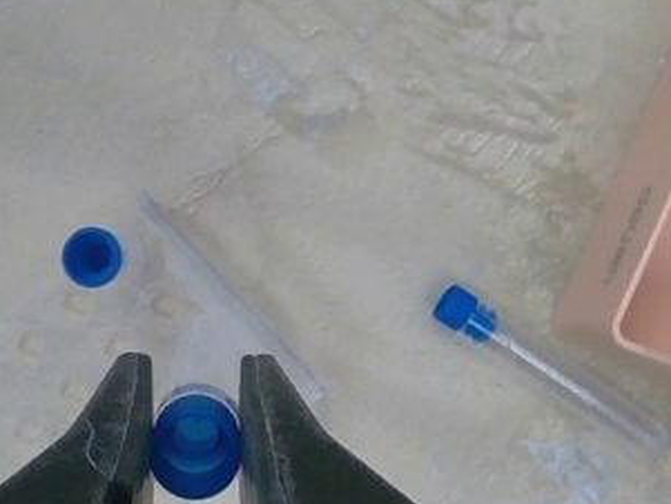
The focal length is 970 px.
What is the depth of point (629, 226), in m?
0.281
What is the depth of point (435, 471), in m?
0.304
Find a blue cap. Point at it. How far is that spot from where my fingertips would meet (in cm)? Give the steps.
Where the fingertips would meet: at (196, 373), depth ≈ 15.0 cm
Blue cap: at (199, 431), depth ≈ 12.3 cm
Ahead = object depth - fingertip depth = 12.3 - 15.0 = -2.7 cm
Right of the fingertips ≈ 0.1 cm
Down from the fingertips ≈ 0.5 cm
Straight-line distance = √(ahead² + right² + down²) = √((-2.7)² + 0.1² + 0.5²) = 2.7 cm
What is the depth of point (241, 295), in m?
0.302
